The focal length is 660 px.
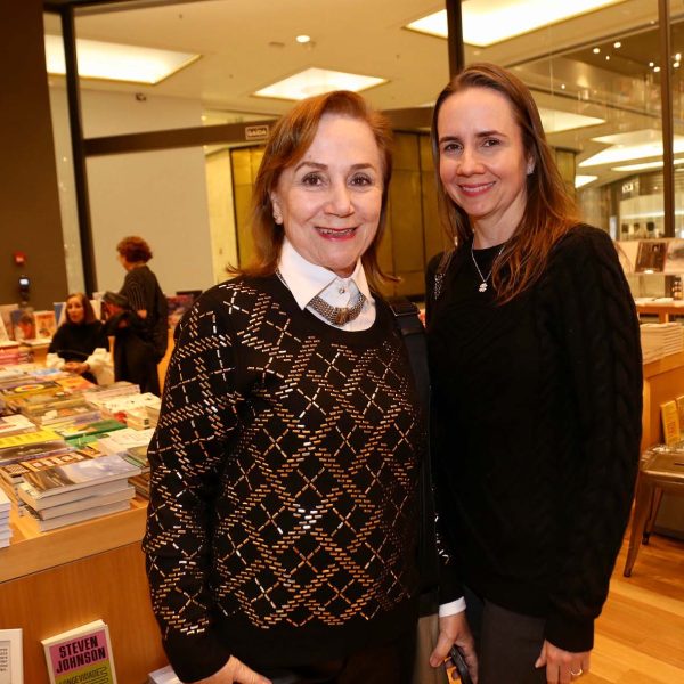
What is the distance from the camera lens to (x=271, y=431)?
1069mm

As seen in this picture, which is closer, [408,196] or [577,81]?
[577,81]

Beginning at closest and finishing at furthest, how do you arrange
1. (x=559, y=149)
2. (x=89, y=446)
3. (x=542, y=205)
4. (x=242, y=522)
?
(x=242, y=522) < (x=542, y=205) < (x=89, y=446) < (x=559, y=149)

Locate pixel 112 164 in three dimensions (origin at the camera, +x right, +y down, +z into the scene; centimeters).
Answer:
(-317, -244, 907)

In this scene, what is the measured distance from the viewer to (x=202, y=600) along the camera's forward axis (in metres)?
1.09

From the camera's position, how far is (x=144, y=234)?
9.62m

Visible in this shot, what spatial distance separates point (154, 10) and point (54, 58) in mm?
1557

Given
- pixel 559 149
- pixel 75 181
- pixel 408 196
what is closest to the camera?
pixel 559 149

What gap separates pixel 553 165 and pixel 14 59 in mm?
7372

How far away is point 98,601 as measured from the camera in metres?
1.69

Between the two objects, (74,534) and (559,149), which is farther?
(559,149)

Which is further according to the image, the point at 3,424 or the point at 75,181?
the point at 75,181

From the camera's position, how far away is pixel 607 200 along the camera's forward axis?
641 centimetres

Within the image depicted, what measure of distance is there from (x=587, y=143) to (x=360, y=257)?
5.85 meters

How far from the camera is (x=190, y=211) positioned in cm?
990

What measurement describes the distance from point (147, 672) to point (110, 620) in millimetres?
179

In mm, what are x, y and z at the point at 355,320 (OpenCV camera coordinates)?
(24, -38, 1198)

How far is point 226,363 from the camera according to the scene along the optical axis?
3.51 ft

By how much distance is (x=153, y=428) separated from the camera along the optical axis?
7.88ft

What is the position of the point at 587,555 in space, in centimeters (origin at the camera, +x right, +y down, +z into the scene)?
(43, 37, 114)

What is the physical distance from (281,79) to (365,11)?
2.45m

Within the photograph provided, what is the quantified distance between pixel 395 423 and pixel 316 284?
279mm

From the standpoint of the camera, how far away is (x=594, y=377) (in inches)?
45.0
